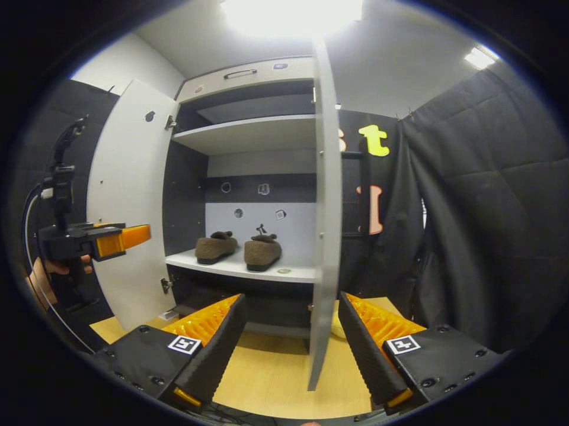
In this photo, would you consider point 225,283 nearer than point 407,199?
Yes

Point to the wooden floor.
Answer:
(274, 379)

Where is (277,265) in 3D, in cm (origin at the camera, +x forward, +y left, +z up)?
(53.4, 2.2, -17.3)

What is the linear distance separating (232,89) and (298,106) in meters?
0.27

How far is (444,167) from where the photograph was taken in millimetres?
745

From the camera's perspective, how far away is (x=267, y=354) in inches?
16.54

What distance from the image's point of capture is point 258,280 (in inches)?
27.92

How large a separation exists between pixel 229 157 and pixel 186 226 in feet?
1.25

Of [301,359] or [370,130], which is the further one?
[370,130]

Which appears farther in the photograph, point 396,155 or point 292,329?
point 396,155

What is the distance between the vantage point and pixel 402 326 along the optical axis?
0.248ft

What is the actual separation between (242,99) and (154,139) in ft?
1.13

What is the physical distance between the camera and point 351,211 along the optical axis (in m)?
1.00

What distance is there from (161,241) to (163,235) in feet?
0.10

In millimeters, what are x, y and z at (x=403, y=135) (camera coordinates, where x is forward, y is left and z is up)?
(1056, -845, 644)

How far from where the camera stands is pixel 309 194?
72.2 cm

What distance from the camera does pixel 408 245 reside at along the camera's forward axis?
95.2 centimetres

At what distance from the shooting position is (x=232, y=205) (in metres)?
0.78
